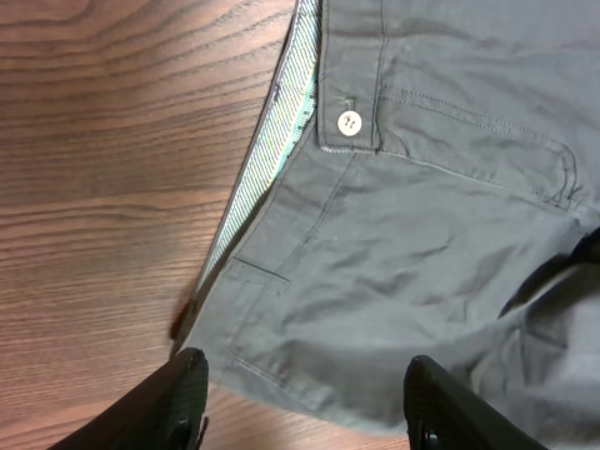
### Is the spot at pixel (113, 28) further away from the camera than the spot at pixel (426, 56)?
No

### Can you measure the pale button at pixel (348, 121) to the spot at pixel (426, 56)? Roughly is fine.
~6 cm

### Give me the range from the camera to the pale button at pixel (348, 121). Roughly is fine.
~26 cm

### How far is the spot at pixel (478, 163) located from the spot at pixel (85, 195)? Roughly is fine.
~26 cm

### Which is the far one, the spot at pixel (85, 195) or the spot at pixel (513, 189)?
The spot at pixel (513, 189)

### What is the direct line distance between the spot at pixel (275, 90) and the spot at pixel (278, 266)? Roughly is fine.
~12 cm

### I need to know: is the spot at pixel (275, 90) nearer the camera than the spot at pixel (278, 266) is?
Yes

